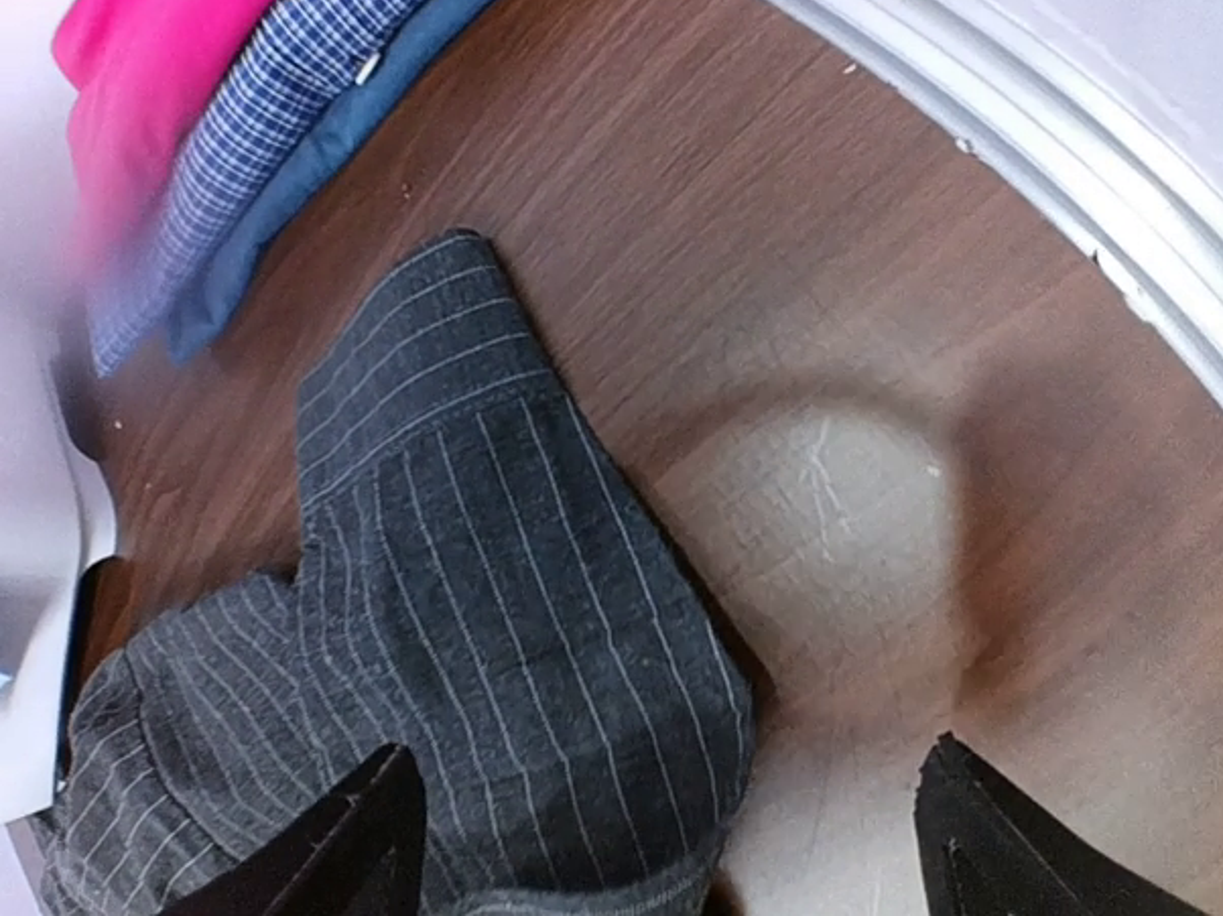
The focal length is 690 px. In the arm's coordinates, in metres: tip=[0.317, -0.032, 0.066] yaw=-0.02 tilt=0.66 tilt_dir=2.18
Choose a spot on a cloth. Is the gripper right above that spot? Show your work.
Cloth: pixel (490, 612)
Spot straight below the gripper: (781, 692)
Error right in the image: about -0.065 m
Error up in the image: about 0.017 m
Image right, in the arm's axes = (cos(yaw), sin(yaw)) = (cos(-0.02), sin(-0.02)) = (1.000, -0.020)
Image up, in the arm's axes = (-sin(yaw), cos(yaw)) = (0.020, 1.000)
Move = error right * image right + error up * image up = -0.065 * (1.000, -0.020) + 0.017 * (0.020, 1.000) = (-0.065, 0.018) m
Goal = tip + move = (0.317, -0.032) + (-0.065, 0.018) = (0.252, -0.014) m
Length of the move = sqrt((-0.065)^2 + 0.018^2) = 0.067 m
Lined up (within 0.02 m)? 0.067 >= 0.02, so no
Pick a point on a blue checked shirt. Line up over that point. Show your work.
Blue checked shirt: pixel (340, 13)
Spot straight below the gripper: (781, 692)
Error right in the image: about -0.109 m
Error up in the image: about 0.186 m
Image right, in the arm's axes = (cos(yaw), sin(yaw)) = (cos(-0.02), sin(-0.02)) = (1.000, -0.020)
Image up, in the arm's axes = (-sin(yaw), cos(yaw)) = (0.020, 1.000)
Move = error right * image right + error up * image up = -0.109 * (1.000, -0.020) + 0.186 * (0.020, 1.000) = (-0.105, 0.188) m
Goal = tip + move = (0.317, -0.032) + (-0.105, 0.188) = (0.212, 0.156) m
Length of the move = sqrt((-0.105)^2 + 0.188^2) = 0.215 m
Lined up already (within 0.02 m)? 0.215 >= 0.02, so no
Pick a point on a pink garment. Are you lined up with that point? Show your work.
Pink garment: pixel (165, 17)
Spot straight below the gripper: (781, 692)
Error right in the image: about -0.162 m
Error up in the image: about 0.194 m
Image right, in the arm's axes = (cos(yaw), sin(yaw)) = (cos(-0.02), sin(-0.02)) = (1.000, -0.020)
Image up, in the arm's axes = (-sin(yaw), cos(yaw)) = (0.020, 1.000)
Move = error right * image right + error up * image up = -0.162 * (1.000, -0.020) + 0.194 * (0.020, 1.000) = (-0.158, 0.197) m
Goal = tip + move = (0.317, -0.032) + (-0.158, 0.197) = (0.159, 0.165) m
Length of the move = sqrt((-0.158)^2 + 0.197^2) = 0.253 m
Lined up (within 0.02 m)? 0.253 >= 0.02, so no
